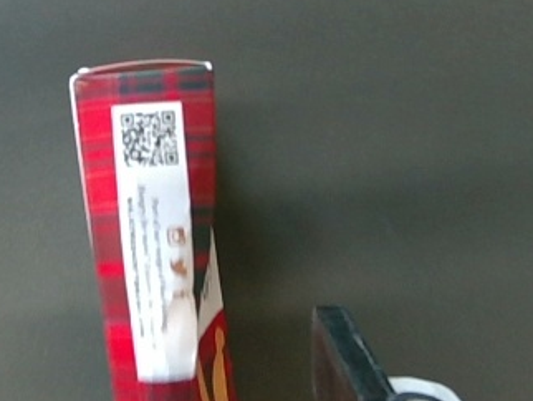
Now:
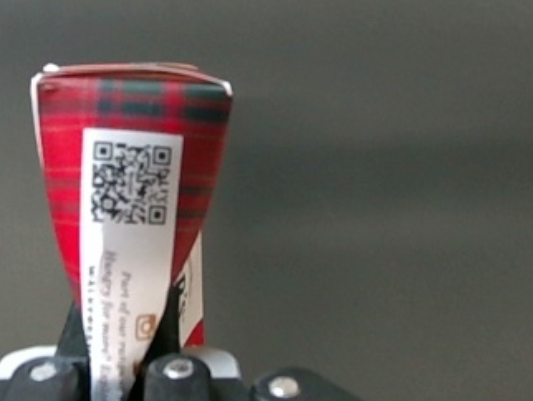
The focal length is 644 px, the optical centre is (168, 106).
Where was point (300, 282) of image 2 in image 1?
[365, 330]
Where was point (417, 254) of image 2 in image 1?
[510, 279]
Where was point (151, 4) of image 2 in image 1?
out of view
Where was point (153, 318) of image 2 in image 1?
moved
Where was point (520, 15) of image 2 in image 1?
out of view
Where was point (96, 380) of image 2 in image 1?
moved
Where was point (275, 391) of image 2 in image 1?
on the gripper
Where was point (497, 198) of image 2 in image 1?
out of view
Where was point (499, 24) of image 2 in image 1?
out of view
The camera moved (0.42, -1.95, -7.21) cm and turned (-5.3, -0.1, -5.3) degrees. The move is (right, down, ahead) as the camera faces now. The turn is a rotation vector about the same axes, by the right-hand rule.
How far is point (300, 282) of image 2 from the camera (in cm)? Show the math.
In image 1: (365, 330)
Lens distortion: small
Without the rotation = (365, 330) rotated by (5.3, 0.1, 5.3) degrees = (342, 282)
Parallax in x = 342 − 300 = 42 px
Pixels from centre = 342 − 168 = 174 px
Depth = (focal length × move right − pixels from centre × move ahead) / parallax = (644 × 0.42 − 174 × (-7.21)) / 42 = (270.48 − (-1254.54)) / 42 = 1525.02 / 42 = 36.3 cm
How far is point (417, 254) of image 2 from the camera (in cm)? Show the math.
In image 1: (510, 279)
Lens distortion: small
Without the rotation = (510, 279) rotated by (5.3, 0.1, 5.3) degrees = (489, 247)
Parallax in x = 489 − 417 = 72 px
Pixels from centre = 489 − 168 = 321 px
Depth = (focal length × move right − pixels from centre × move ahead) / parallax = (644 × 0.42 − 321 × (-7.21)) / 72 = (270.48 − (-2314.41)) / 72 = 2584.89 / 72 = 35.9 cm
